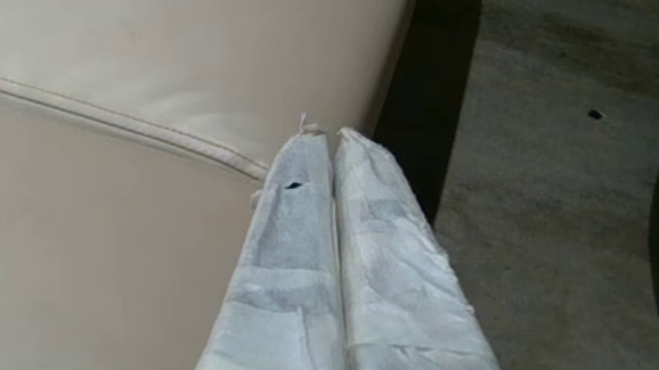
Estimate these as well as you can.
From the camera's point of view, which is nearer: the point at x=132, y=41 or the point at x=593, y=286? -> The point at x=132, y=41.
If I drew a straight line from the point at x=361, y=41 to the point at x=620, y=198, how long would it be? -> 655 millimeters.
whether the point at x=620, y=198 is farther from the viewer than the point at x=181, y=54
Reply YES or NO. -> YES.
How far is the point at x=361, y=41 from me, looking through this camera? -> 469 millimeters.
For this photo, is the point at x=461, y=221 or the point at x=259, y=106 closer to the camera? -> The point at x=259, y=106.
how far between the point at x=181, y=54 and the point at x=461, y=221 -> 583 millimeters.
